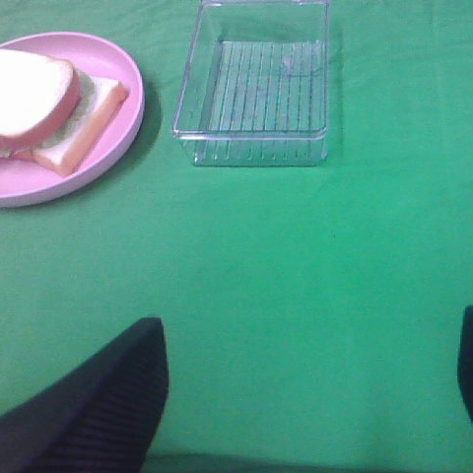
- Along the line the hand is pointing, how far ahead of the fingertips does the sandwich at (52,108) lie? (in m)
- 0.334 m
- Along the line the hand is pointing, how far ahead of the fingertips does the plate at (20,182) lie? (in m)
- 0.326 m
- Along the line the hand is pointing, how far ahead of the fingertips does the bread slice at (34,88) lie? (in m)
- 0.352 m
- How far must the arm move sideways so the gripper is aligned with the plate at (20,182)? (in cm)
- 24.5 cm left
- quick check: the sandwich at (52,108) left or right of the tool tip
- Left
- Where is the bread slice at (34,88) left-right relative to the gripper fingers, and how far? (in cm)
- 23.0 cm left
